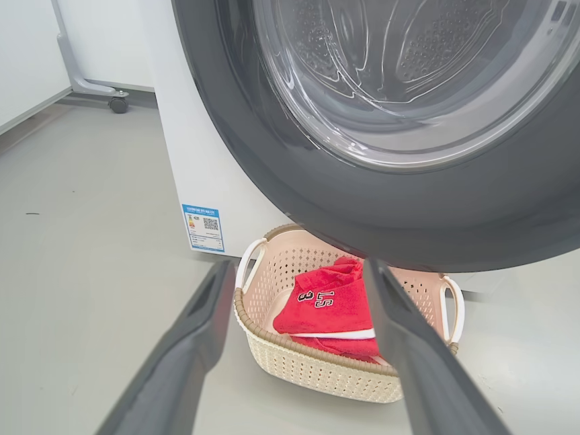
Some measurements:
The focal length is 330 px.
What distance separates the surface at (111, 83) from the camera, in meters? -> Around 1.117 meters
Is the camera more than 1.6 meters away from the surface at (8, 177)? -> No
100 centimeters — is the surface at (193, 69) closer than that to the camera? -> Yes
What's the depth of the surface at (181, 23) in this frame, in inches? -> Around 15.3 inches
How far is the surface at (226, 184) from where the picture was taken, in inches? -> Around 21.0 inches
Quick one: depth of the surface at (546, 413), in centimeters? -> Around 47.0 centimeters
